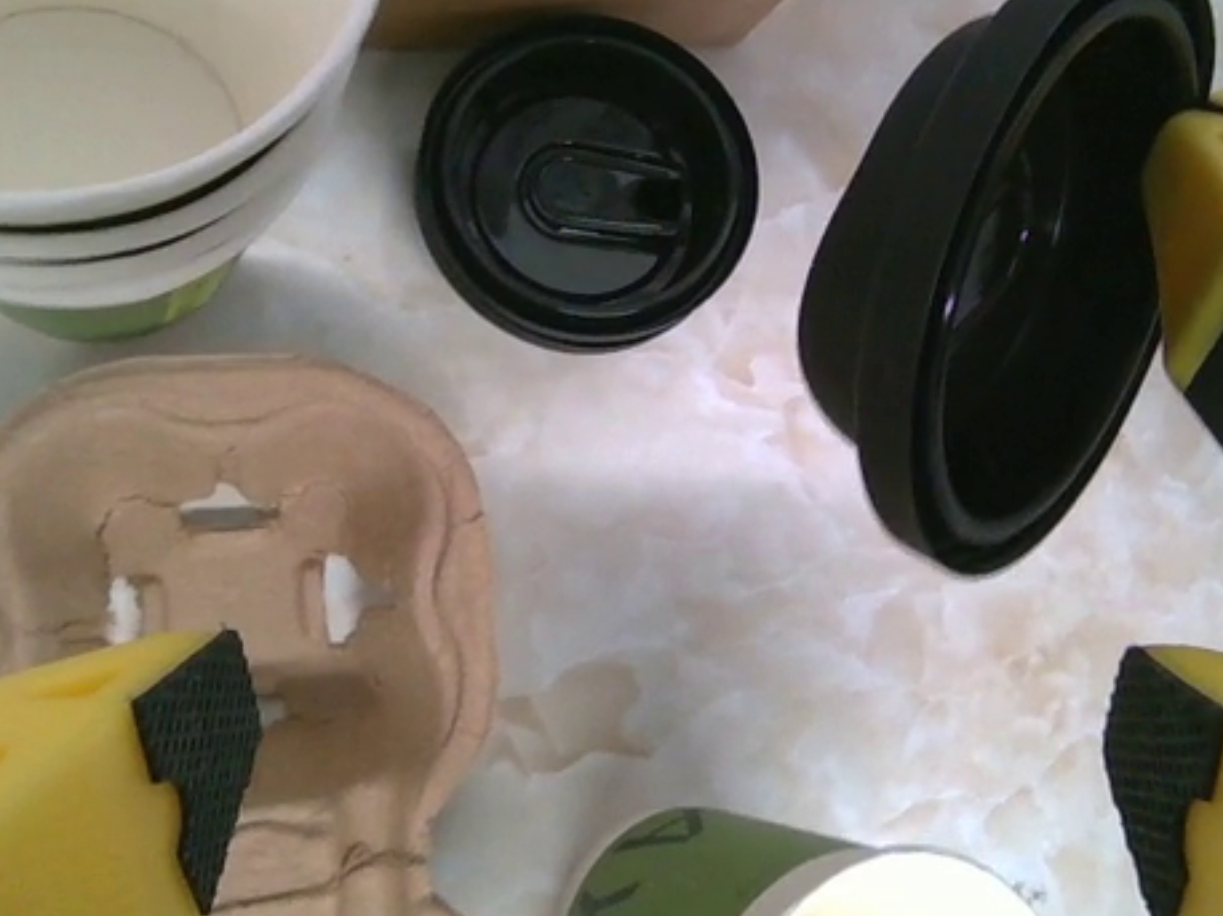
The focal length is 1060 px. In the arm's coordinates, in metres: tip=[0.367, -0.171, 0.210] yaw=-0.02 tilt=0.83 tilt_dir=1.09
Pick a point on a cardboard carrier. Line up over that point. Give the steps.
Cardboard carrier: at (212, 567)
Spot straight below the gripper: (337, 627)
Error right in the image: about -0.030 m
Error up in the image: about 0.013 m
Image right, in the arm's axes = (cos(yaw), sin(yaw)) = (cos(-0.02), sin(-0.02)) = (1.000, -0.020)
Image up, in the arm's axes = (-sin(yaw), cos(yaw)) = (0.020, 1.000)
Move = error right * image right + error up * image up = -0.030 * (1.000, -0.020) + 0.013 * (0.020, 1.000) = (-0.030, 0.014) m
Target = tip + move = (0.367, -0.171) + (-0.030, 0.014) = (0.337, -0.157) m
Length of the move = sqrt((-0.030)^2 + 0.014^2) = 0.033 m
Lined up before moving (within 0.02 m)? 0.033 >= 0.02, so no
